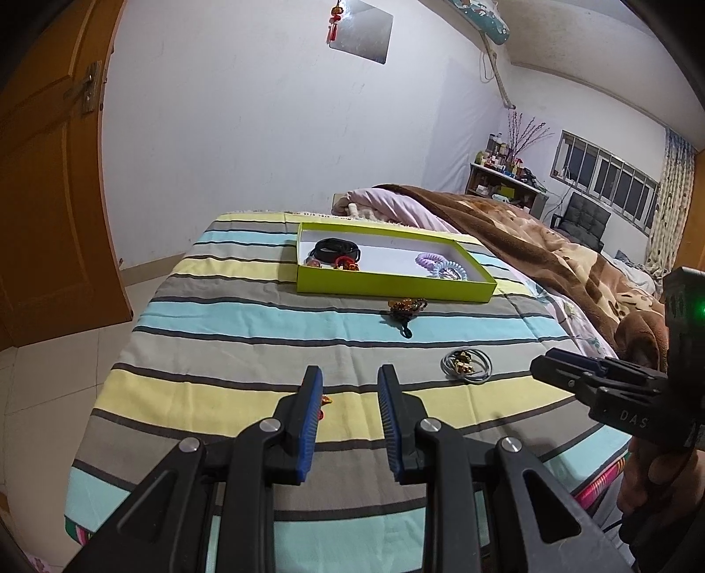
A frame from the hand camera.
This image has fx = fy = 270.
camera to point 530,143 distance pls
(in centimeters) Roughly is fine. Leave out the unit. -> 187
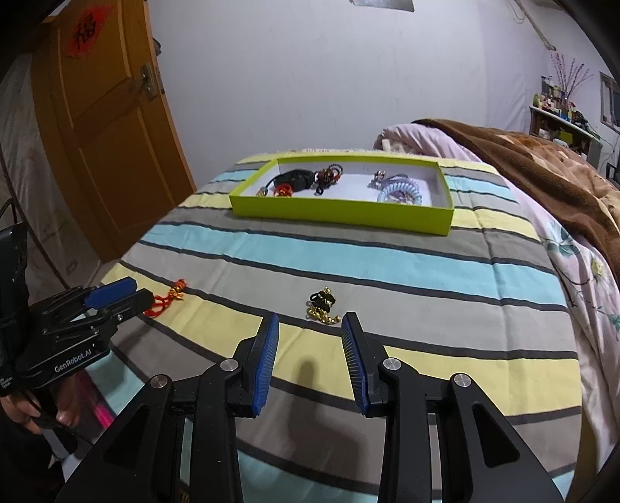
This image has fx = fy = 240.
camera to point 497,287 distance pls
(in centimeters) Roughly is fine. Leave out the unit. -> 16
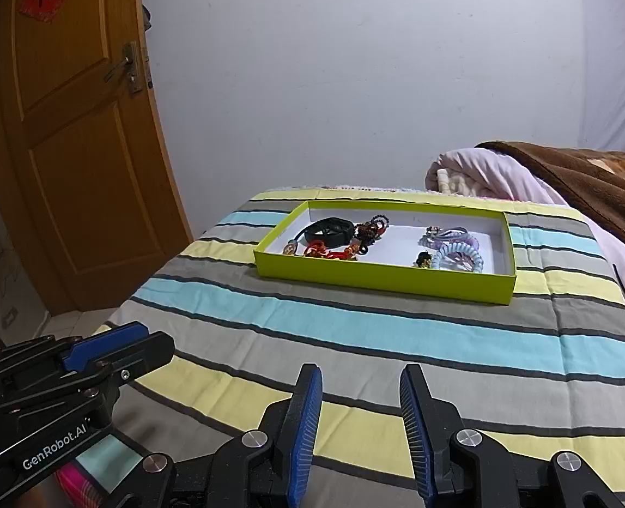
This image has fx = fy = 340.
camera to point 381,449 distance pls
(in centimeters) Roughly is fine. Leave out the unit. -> 19
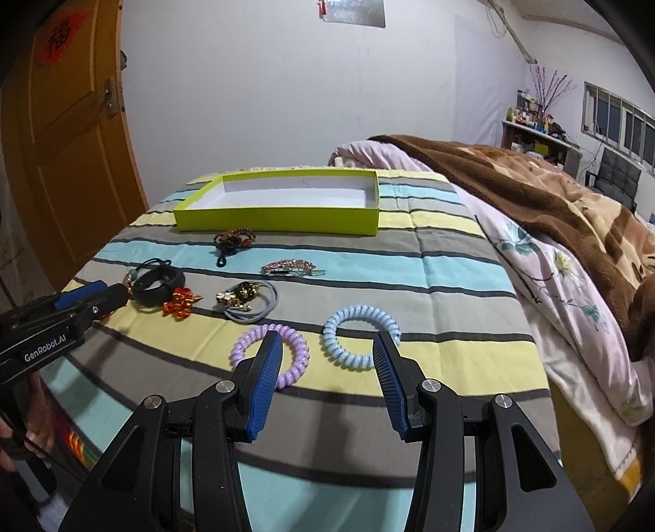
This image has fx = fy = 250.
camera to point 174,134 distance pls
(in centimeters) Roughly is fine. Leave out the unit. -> 100
